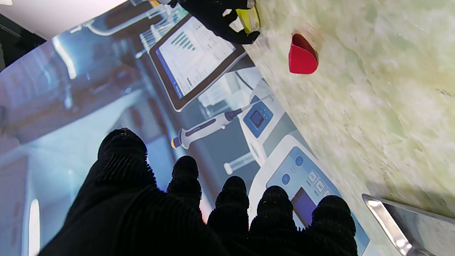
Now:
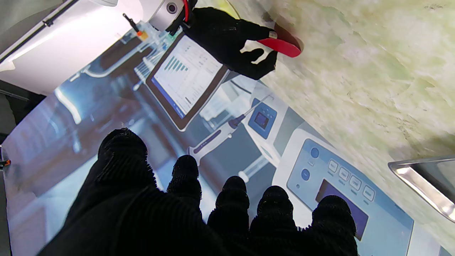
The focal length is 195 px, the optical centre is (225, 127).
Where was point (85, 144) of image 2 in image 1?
[78, 101]
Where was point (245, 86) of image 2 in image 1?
[248, 81]
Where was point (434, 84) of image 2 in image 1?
[422, 149]
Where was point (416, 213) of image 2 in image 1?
[373, 235]
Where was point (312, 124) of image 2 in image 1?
[303, 135]
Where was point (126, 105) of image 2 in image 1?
[126, 71]
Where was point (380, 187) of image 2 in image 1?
[350, 206]
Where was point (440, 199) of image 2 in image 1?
[397, 234]
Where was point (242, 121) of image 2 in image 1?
[238, 115]
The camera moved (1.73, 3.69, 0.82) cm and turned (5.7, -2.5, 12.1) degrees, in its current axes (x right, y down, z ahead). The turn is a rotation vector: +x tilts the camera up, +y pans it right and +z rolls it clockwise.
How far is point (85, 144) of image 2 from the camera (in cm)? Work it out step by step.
Same point in image 1: (78, 101)
Lens distortion: small
With the camera's turn undone = (78, 101) rotated by (-5.7, 2.5, -12.1) degrees = (91, 150)
Disparity in x = 91 - 85 = 6 px, too small to triangulate
Depth ≈ 92.2 cm
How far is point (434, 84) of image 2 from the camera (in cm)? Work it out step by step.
Same point in image 1: (422, 149)
Lens distortion: too large to triangulate
Depth ≈ 17.3 cm
